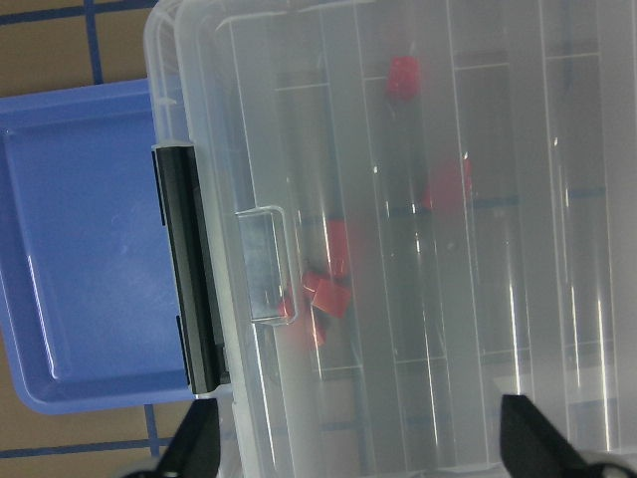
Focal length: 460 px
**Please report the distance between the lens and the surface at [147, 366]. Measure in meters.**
That's 0.510 meters.

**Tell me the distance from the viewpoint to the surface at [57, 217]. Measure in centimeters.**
Its depth is about 48.9 centimeters.

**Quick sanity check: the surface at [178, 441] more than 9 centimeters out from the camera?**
yes

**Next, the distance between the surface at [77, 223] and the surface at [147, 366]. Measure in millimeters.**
Roughly 173 millimeters.

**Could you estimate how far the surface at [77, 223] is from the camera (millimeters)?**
About 489 millimeters.

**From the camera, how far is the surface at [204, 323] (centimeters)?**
The camera is 32.3 centimeters from the surface at [204, 323].

